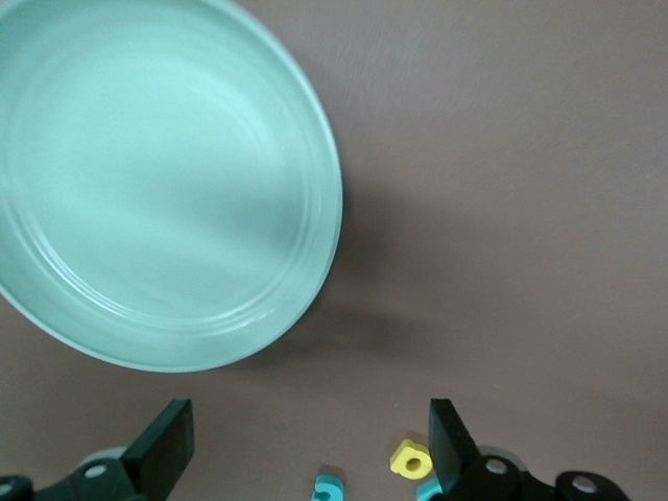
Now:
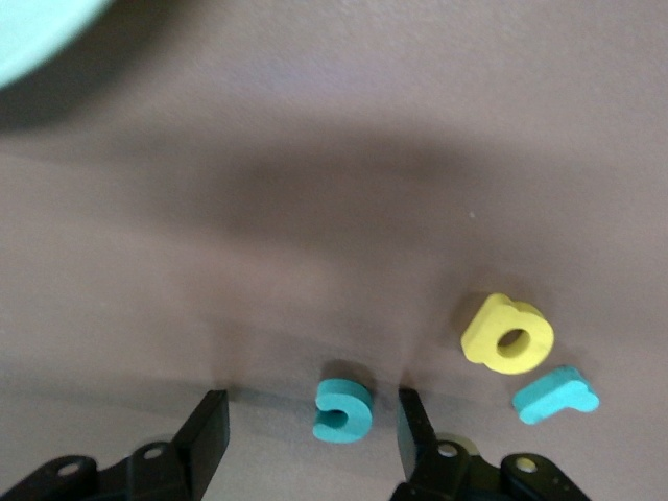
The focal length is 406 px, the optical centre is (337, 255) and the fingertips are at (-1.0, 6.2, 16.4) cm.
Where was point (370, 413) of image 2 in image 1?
[342, 495]
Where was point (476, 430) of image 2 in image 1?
out of view
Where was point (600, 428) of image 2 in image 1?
out of view
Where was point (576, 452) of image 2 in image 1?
out of view
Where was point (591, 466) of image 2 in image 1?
out of view
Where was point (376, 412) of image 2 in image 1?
[344, 494]
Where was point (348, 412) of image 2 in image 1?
[331, 494]
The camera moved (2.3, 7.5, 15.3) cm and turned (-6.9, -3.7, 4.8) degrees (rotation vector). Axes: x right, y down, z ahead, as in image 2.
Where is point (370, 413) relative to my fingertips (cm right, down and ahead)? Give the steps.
Same point in image 1: (342, 495)
Lens distortion: small, but the shift is too small to rely on once the turn is undone
Estimated depth ≈ 14.5 cm
Right of the camera = (x - centre x) · depth / focal length = (370 - 337) · 14.5 / 406 = 1.2 cm
Down from the camera = (y - centre y) · depth / focal length = (413 - 255) · 14.5 / 406 = 5.6 cm
Offset = (right, down, depth) - fingertips = (1.2, 5.6, 14.5) - (-1.0, 6.2, 16.4) = (2.2, -0.6, -1.9) cm
Would the fingertips close on that exact spot? maybe
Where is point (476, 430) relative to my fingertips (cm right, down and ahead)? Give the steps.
Same point in image 1: out of view, so can't triangulate
Estimated depth ≈ 15.4 cm
Right of the camera = (x - centre x) · depth / focal length = (476 - 337) · 15.4 / 406 = 5.3 cm
Down from the camera = (y - centre y) · depth / focal length = (430 - 255) · 15.4 / 406 = 6.6 cm
Offset = (right, down, depth) - fingertips = (5.3, 6.6, 15.4) - (-1.0, 6.2, 16.4) = (6.3, 0.4, -1.0) cm
Would the fingertips close on that exact spot? no
